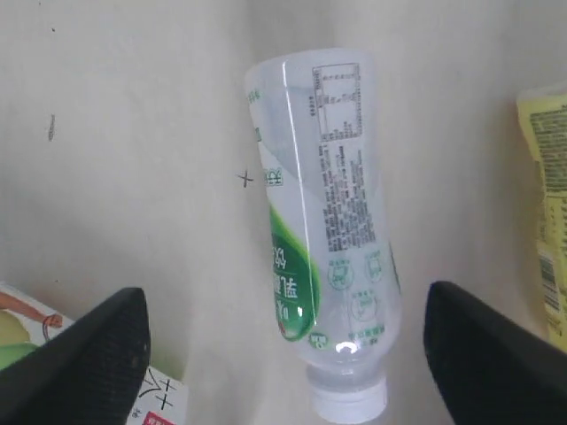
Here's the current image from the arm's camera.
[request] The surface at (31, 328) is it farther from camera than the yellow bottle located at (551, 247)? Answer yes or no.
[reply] No
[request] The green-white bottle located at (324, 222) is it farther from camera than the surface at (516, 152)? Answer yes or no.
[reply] No
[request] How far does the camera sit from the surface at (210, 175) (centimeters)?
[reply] 25.4 centimeters
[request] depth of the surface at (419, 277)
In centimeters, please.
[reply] 27.3 centimeters
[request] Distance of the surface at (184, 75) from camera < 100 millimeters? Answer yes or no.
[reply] No
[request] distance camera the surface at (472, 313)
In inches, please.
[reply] 3.8 inches
